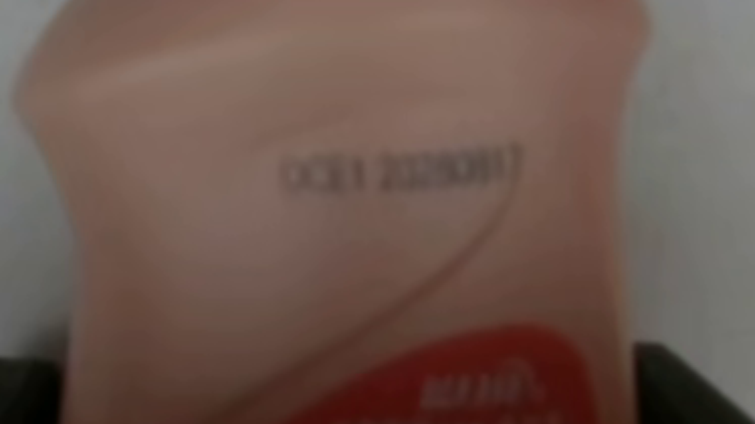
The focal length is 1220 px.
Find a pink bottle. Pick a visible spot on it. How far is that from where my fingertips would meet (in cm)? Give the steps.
Where the fingertips would meet: at (333, 388), depth ≈ 12.4 cm
Pink bottle: at (340, 263), depth ≈ 8.5 cm
Ahead = object depth - fingertip depth = 8.5 - 12.4 = -3.9 cm
Right of the fingertips ≈ -0.1 cm
Down from the fingertips ≈ -1.8 cm
Straight-line distance = sqrt(ahead^2 + right^2 + down^2) = sqrt((-3.9)^2 + (-0.1)^2 + (-1.8)^2) = 4.3 cm
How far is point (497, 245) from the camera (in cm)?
8.6
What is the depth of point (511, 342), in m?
0.088
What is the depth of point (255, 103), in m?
0.084
